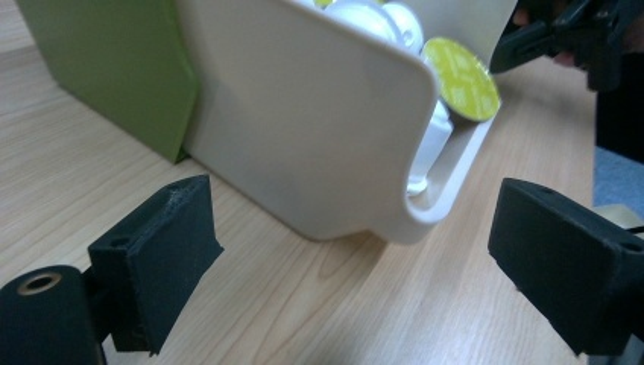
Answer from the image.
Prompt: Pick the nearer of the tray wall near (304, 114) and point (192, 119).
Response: The tray wall near (304, 114)

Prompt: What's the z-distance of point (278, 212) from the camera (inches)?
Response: 7.0 inches

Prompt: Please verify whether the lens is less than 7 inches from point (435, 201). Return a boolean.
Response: True

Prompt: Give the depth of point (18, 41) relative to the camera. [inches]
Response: 10.1 inches

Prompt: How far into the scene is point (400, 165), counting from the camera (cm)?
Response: 11.1 centimetres

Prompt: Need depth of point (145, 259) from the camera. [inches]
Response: 2.6 inches

